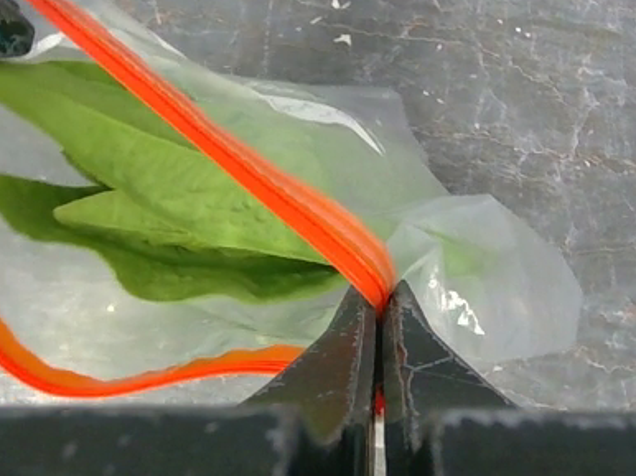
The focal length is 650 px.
[request] I'd like the distance from the camera to pixel (271, 386).
A: 9.0 centimetres
B: 4.1 centimetres
C: 19.5 centimetres
D: 42.2 centimetres
[reply] A
[request] I'd like the distance from the camera to pixel (249, 415).
A: 1.0 centimetres
B: 1.9 centimetres
C: 3.6 centimetres
D: 0.5 centimetres
[reply] C
[request] I'd like the distance from the camera to pixel (623, 361).
A: 41.9 centimetres
B: 65.8 centimetres
[reply] A
[request] I'd like the distance from the camera to pixel (524, 384).
A: 42.1 centimetres
B: 22.8 centimetres
[reply] A
[request] I'd like the distance from the camera to pixel (343, 35).
A: 19.9 centimetres
B: 194.2 centimetres
C: 90.9 centimetres
D: 42.6 centimetres
[reply] D
[request] I'd like the distance from the camera to pixel (621, 340).
A: 62.1 centimetres
B: 41.9 centimetres
[reply] B
[request] Compute the depth of pixel (404, 295) in camera coordinates.
A: 22.9 centimetres
B: 13.3 centimetres
[reply] B
[request] Pixel (343, 35) is how far from pixel (271, 386)?
A: 37.1 centimetres
B: 73.7 centimetres
[reply] A
